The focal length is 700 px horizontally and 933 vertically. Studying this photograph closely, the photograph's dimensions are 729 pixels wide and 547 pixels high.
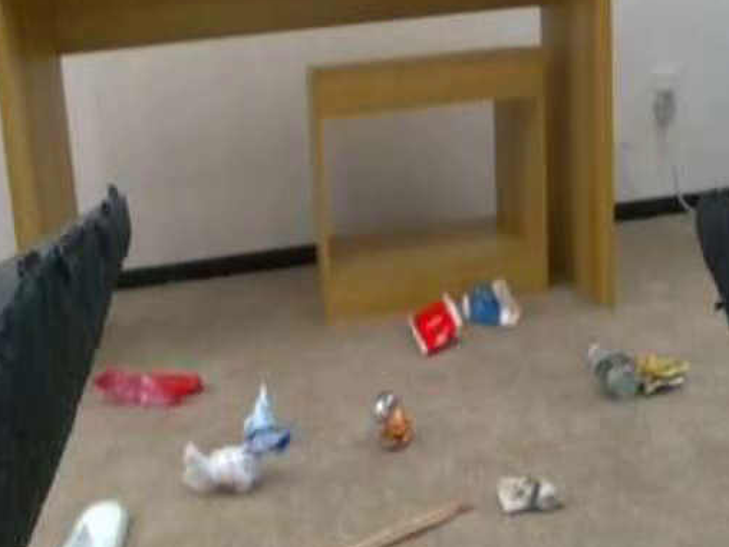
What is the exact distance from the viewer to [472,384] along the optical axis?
1383 millimetres

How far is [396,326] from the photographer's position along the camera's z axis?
1.668 meters

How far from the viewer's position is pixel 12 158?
1.436 meters

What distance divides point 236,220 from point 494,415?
1125 mm

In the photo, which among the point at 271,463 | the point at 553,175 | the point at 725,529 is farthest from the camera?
the point at 553,175

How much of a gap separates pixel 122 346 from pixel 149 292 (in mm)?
383

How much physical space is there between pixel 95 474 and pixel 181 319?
0.653m

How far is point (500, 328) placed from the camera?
5.287 feet

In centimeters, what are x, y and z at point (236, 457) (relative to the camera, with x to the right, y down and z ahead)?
(-20.4, 21.8, 110.9)

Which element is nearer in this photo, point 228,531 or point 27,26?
point 228,531

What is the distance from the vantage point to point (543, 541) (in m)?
0.960

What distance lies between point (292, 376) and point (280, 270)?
2.247 ft

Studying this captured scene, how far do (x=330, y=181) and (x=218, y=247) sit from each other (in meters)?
0.380

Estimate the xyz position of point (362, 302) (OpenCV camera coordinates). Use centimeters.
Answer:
(-0.6, 5.1, 173.2)

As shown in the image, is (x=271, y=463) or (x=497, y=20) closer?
(x=271, y=463)

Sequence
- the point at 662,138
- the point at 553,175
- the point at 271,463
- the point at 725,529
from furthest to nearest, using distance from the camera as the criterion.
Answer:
the point at 662,138 → the point at 553,175 → the point at 271,463 → the point at 725,529

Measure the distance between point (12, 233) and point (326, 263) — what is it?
40.28 inches

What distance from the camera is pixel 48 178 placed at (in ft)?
5.239

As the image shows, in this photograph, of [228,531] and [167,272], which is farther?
[167,272]

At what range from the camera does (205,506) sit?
1.099 meters

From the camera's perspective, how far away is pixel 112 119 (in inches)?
80.68

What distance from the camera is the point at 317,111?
1639 millimetres

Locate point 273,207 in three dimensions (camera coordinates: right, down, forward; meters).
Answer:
(-0.284, -0.157, 2.147)
